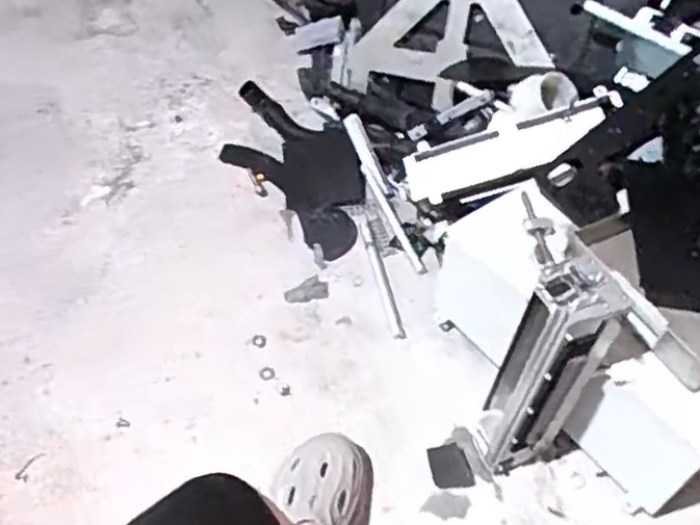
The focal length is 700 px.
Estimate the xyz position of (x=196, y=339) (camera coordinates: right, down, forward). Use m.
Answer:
(-0.242, 0.121, 1.093)

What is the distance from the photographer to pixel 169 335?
3.621 feet

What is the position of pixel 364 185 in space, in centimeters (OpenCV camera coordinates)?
(2.7, -14.7, 133.3)

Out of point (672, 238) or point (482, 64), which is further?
point (482, 64)

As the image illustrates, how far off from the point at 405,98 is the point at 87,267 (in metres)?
0.730

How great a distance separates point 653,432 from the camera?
86.0cm

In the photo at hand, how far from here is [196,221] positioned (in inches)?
48.69

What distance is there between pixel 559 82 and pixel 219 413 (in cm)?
73.4

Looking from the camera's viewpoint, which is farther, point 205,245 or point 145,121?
point 145,121

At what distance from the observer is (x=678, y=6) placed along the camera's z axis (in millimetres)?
1177

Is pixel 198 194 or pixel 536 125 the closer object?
pixel 536 125

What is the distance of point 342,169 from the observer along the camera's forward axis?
1356mm

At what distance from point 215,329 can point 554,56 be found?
2.519ft

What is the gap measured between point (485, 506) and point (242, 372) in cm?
39.6

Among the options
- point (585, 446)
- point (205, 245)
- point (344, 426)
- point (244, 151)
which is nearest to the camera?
point (585, 446)

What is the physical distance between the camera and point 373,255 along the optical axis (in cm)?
122.5

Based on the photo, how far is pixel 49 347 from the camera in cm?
109.4

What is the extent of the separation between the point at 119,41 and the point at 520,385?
4.146 ft

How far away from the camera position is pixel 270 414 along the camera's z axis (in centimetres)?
103.2

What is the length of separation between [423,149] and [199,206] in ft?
1.355

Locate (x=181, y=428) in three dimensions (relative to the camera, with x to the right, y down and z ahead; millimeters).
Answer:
(-245, 242, 1013)

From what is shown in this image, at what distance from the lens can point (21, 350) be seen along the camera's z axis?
42.83 inches

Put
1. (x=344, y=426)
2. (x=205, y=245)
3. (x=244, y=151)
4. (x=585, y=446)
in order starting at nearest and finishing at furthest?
(x=585, y=446) < (x=344, y=426) < (x=205, y=245) < (x=244, y=151)
